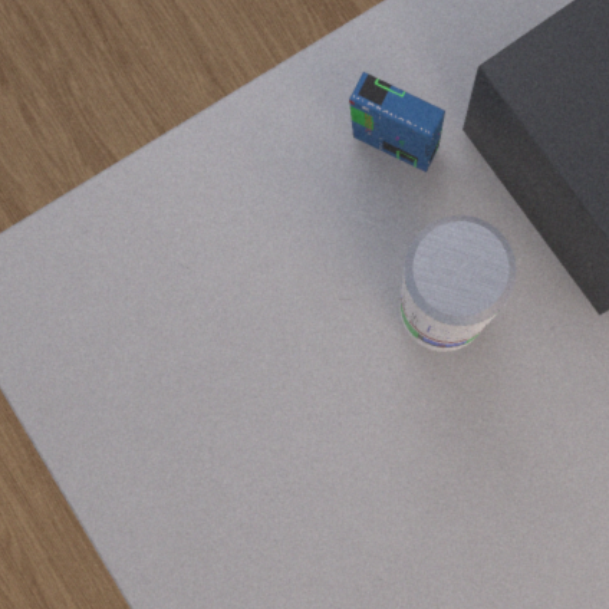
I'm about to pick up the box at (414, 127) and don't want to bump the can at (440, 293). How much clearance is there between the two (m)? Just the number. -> 0.060
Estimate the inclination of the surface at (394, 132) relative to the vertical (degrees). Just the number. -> 0
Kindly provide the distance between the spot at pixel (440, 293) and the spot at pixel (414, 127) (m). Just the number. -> 0.125
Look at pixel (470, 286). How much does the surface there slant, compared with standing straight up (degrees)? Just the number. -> 90
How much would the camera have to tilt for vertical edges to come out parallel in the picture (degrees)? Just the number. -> 80
